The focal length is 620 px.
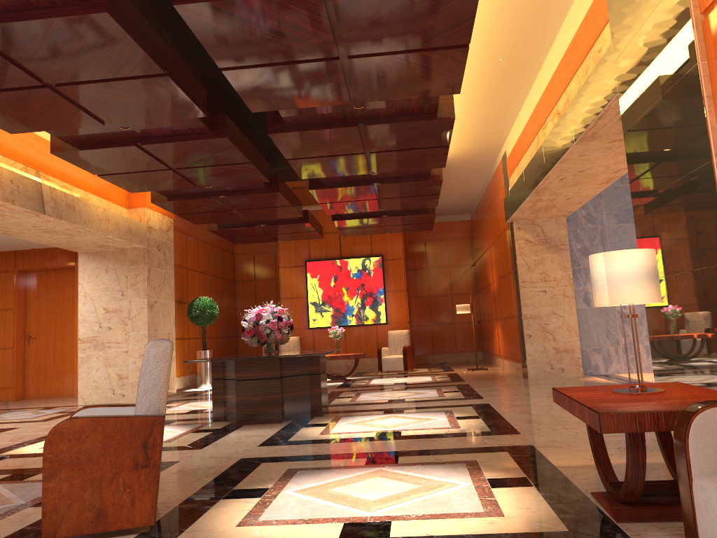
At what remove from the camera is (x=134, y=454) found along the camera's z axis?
10.2ft

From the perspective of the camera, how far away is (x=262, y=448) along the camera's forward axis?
5347 millimetres

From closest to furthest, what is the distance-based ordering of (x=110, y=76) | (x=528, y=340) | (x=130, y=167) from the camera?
(x=110, y=76) < (x=130, y=167) < (x=528, y=340)

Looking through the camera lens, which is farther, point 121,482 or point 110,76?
point 110,76

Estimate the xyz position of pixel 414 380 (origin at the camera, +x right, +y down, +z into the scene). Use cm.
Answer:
(106, 257, 1169)

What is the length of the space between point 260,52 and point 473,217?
1245 cm

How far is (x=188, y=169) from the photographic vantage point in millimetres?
8433

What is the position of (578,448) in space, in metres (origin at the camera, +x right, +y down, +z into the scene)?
(1.61, 1.50, 4.54)

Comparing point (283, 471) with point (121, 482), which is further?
point (283, 471)

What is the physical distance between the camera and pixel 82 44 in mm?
4831

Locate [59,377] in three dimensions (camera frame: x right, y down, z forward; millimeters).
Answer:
(-6215, 2768, 12911)

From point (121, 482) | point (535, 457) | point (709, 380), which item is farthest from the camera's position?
point (535, 457)

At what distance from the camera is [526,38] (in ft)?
23.5

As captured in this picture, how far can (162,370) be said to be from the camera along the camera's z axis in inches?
130

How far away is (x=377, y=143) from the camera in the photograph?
308 inches

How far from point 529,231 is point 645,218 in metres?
6.25

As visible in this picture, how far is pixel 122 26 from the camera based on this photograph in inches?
183

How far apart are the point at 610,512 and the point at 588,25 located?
4583 millimetres

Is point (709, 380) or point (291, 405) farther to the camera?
point (291, 405)

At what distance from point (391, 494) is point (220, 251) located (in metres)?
14.0

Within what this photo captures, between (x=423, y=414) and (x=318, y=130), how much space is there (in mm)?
3434

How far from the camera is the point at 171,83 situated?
5.64m

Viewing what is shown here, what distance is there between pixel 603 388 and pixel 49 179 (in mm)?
8261
